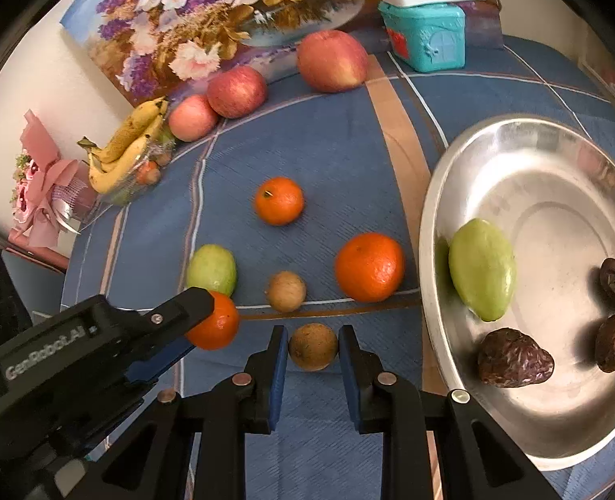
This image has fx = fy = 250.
Q: Need depth of the surface at (x=473, y=147) from the camera.
A) 26 centimetres
B) 110 centimetres
C) 12 centimetres
D) 53 centimetres
A: C) 12 centimetres
Q: Need depth of the surface at (x=208, y=250) from the camera.
A) 17 centimetres
B) 10 centimetres
A: A) 17 centimetres
Q: Need depth of the surface at (x=342, y=96) from the camera.
A) 22 centimetres
B) 33 centimetres
A: A) 22 centimetres
Q: Need depth of the surface at (x=269, y=133) from the camera.
A) 111 centimetres
B) 240 centimetres
C) 52 centimetres
D) 24 centimetres
A: D) 24 centimetres
Q: Need depth of the surface at (x=427, y=292) from the camera.
A) 11 centimetres
B) 22 centimetres
A: A) 11 centimetres
Q: Need depth of the surface at (x=430, y=183) from the camera.
A) 21 centimetres
B) 12 centimetres
A: B) 12 centimetres
Q: What's the distance between the surface at (x=208, y=250) and the surface at (x=473, y=147)?
A) 11 centimetres
B) 7 centimetres
C) 34 centimetres
D) 20 centimetres
A: D) 20 centimetres
